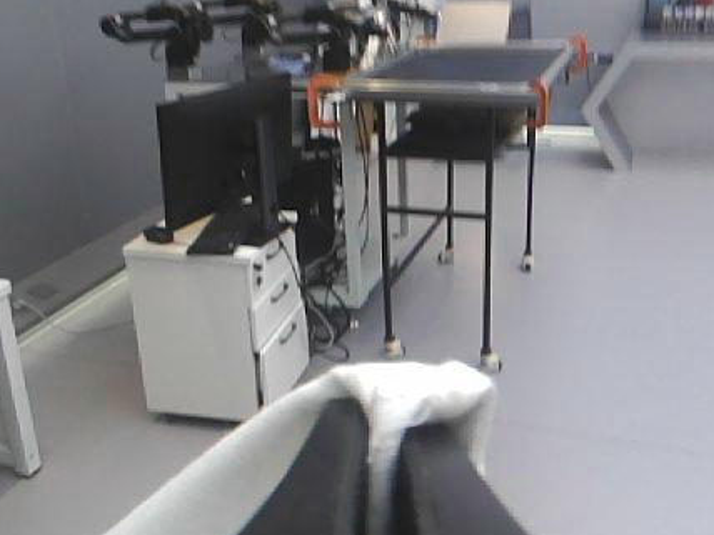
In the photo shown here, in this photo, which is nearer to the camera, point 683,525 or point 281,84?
point 683,525

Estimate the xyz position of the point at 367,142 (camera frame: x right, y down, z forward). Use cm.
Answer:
(4.1, -47.6, 311.3)

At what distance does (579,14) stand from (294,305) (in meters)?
2.884

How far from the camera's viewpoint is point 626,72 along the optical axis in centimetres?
462.5

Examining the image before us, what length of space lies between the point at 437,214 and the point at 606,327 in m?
0.765

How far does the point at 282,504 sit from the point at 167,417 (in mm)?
2811

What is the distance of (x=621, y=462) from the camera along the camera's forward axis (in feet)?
7.634

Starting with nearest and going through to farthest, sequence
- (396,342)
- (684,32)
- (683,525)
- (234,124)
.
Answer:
(683,525), (234,124), (396,342), (684,32)

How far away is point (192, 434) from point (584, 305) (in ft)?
5.252

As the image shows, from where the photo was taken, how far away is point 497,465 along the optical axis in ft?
7.683

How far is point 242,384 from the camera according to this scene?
2.611 meters

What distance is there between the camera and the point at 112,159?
147.44 inches

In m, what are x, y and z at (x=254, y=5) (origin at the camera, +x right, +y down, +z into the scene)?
(-0.404, -1.034, 3.237)

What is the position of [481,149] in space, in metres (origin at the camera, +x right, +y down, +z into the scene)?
(0.430, -0.410, 2.832)

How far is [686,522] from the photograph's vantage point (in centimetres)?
208.6

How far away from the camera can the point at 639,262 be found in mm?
3626

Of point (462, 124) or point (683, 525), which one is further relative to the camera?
point (462, 124)

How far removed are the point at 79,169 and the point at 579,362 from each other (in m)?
2.207

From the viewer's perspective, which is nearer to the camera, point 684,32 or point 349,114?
point 349,114

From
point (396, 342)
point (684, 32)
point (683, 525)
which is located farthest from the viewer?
point (684, 32)

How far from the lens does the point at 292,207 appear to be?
3023 mm

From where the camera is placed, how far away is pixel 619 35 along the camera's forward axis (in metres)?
4.664

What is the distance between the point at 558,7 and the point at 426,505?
5052 mm
